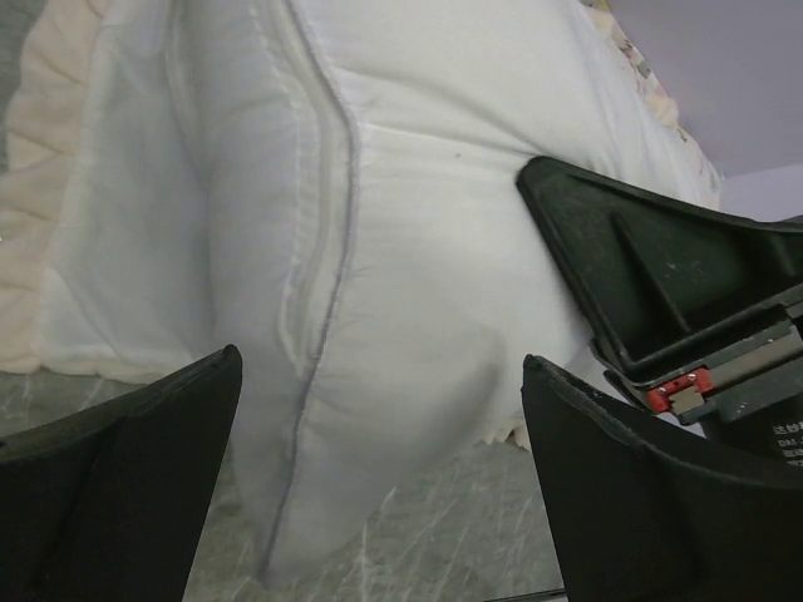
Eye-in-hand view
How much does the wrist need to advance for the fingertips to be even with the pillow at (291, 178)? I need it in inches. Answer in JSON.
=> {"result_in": 1.9}
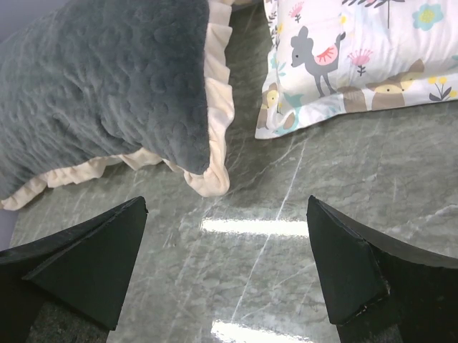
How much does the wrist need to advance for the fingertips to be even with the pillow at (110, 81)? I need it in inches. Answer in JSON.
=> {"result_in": 10.0}
